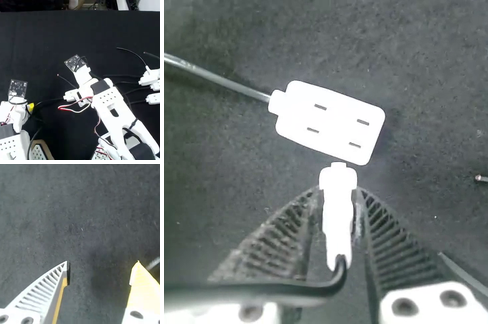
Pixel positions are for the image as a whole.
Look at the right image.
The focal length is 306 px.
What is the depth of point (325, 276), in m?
0.182
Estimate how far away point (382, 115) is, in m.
0.151
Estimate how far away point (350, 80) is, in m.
0.158
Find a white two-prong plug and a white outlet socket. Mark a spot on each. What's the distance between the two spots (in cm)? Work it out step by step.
White two-prong plug: at (338, 205), depth: about 12.5 cm
White outlet socket: at (329, 122), depth: about 15.1 cm
Offset across the image: about 3.7 cm
Depth offset = 15.1 - 12.5 = 2.6 cm
Straight-line distance = sqrt(offset across the image^2 + depth offset^2) = sqrt(3.7^2 + 2.6^2) = 4.5 cm
